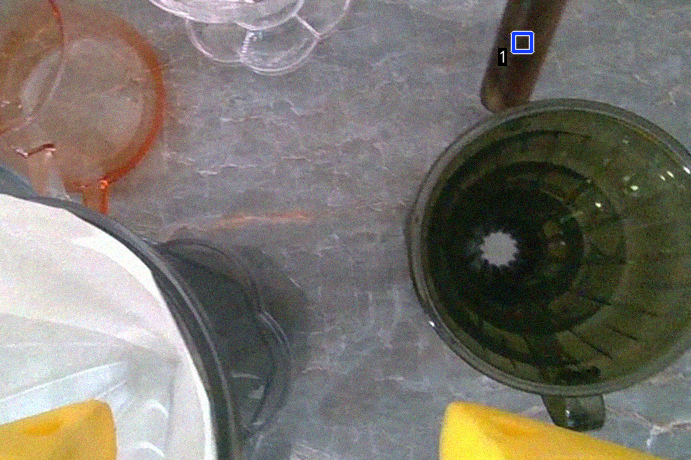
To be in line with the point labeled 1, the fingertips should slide 10 centimeters to the right.
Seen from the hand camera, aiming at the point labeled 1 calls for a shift up.
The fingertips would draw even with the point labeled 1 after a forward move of 14 centimeters.
